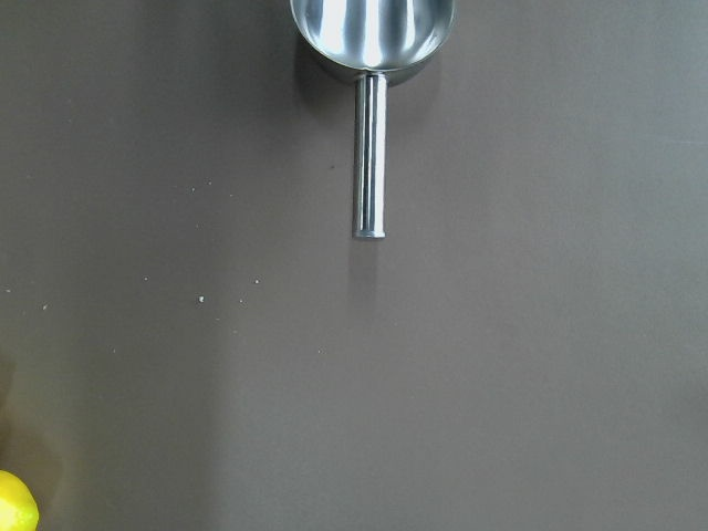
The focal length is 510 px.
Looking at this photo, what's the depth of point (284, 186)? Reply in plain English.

In this image, the depth of point (284, 186) is roughly 33.7 cm.

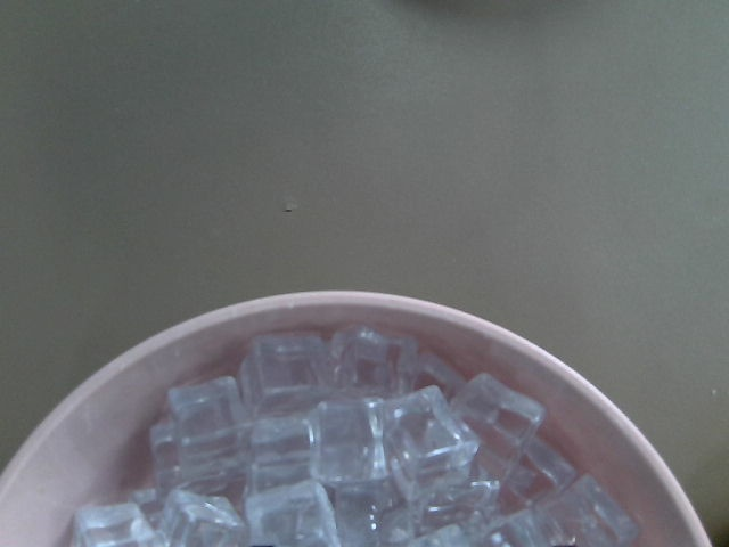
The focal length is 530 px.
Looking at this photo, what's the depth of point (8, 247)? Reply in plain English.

In this image, the depth of point (8, 247) is roughly 23.8 cm.

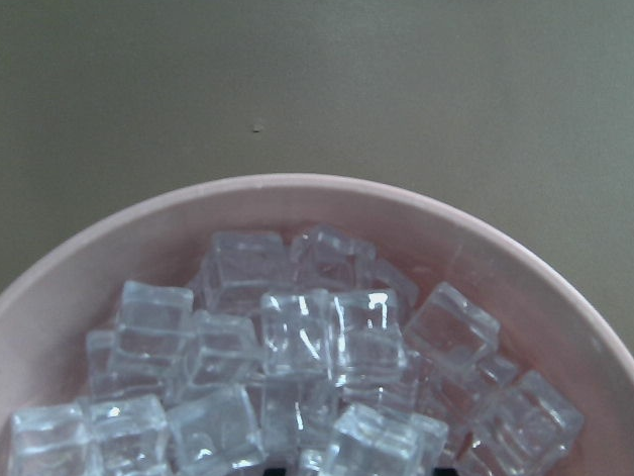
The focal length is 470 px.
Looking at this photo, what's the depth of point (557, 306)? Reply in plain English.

In this image, the depth of point (557, 306) is roughly 12.1 cm.

